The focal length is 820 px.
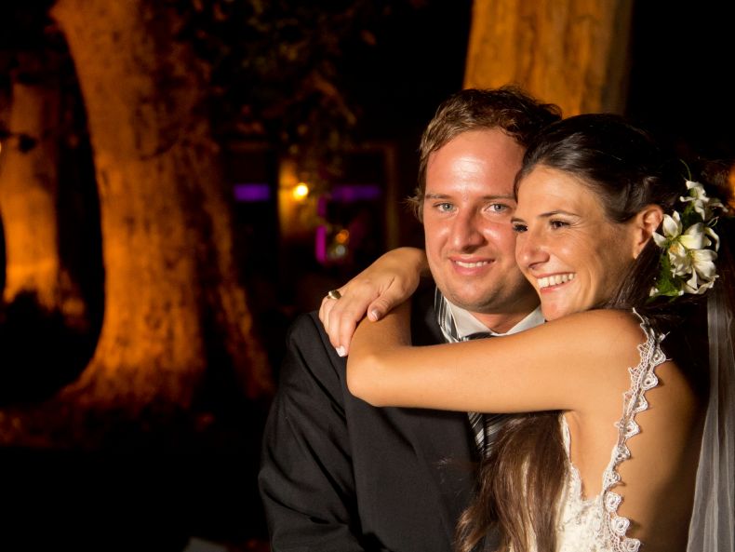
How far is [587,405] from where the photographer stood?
1.89m

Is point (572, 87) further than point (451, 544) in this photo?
Yes

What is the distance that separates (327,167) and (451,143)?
5871 mm

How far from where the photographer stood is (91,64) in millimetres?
5656

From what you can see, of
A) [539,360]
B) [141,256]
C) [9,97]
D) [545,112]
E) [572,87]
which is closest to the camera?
[539,360]

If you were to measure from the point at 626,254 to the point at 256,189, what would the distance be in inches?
458

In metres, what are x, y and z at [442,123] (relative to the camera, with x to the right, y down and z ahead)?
(0.22, -0.45, 2.43)

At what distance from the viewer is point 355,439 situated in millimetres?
2180

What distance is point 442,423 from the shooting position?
2143 millimetres

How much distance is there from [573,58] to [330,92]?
377cm

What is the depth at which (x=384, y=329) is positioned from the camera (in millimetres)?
2217

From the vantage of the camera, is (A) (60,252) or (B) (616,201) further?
(A) (60,252)

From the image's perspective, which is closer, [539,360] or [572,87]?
[539,360]

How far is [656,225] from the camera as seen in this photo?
1.99 m

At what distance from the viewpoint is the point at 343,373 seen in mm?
2234

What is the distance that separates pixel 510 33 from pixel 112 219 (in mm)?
3352

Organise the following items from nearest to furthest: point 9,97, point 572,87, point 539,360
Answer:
point 539,360, point 572,87, point 9,97

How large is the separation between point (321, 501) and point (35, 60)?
5.95 metres

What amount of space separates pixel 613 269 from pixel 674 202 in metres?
0.22

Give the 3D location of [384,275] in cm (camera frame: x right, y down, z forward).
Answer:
(5, 0, 238)

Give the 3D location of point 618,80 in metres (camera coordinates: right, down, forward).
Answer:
(1.05, -0.82, 3.43)

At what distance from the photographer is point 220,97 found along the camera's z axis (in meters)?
7.06

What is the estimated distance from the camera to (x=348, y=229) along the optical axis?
11.7 m
